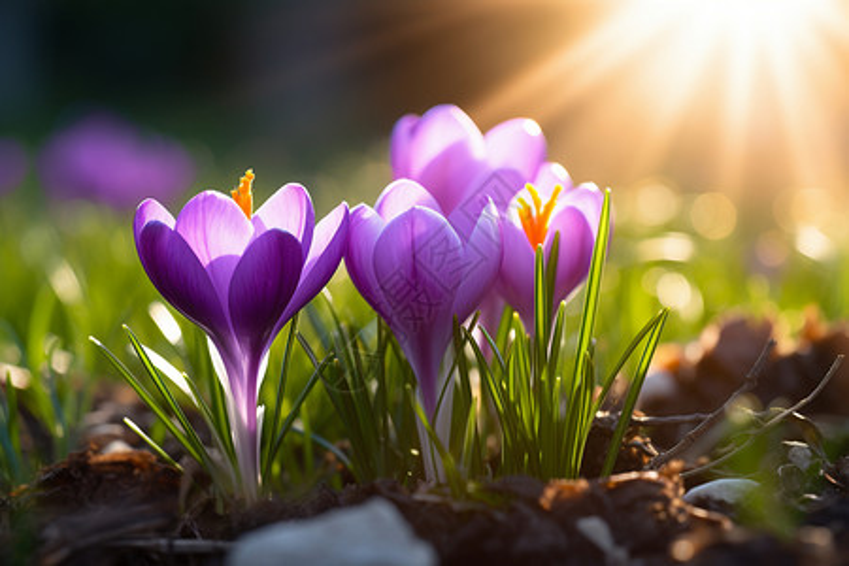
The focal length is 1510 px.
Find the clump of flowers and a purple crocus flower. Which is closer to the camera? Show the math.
Clump of flowers: at (123, 159), depth ≈ 124.1 cm
Purple crocus flower: at (240, 282), depth ≈ 44.0 cm
Depths: 44.0 < 124.1
Closer: purple crocus flower
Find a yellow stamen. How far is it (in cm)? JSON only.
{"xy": [536, 214], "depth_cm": 46.3}
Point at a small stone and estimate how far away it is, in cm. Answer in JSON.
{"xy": [719, 491], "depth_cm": 46.0}
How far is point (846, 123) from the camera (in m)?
1.78
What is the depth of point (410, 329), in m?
0.46
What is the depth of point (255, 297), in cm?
44.3
